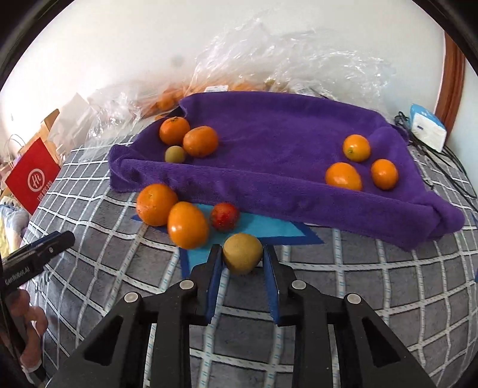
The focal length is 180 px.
Does the smooth orange at column 188, row 228 measure less than 70 mm from side to side?
[a] No
[b] Yes
Answer: b
How far off is the smooth orange at column 188, row 228 from whoever took this picture?
[a] 124 mm
[b] 59 mm
Answer: a
Tell which is farther away: the small greenish-brown fruit at column 175, row 154 or the round fruit at column 155, row 201.
[a] the small greenish-brown fruit
[b] the round fruit
Answer: a
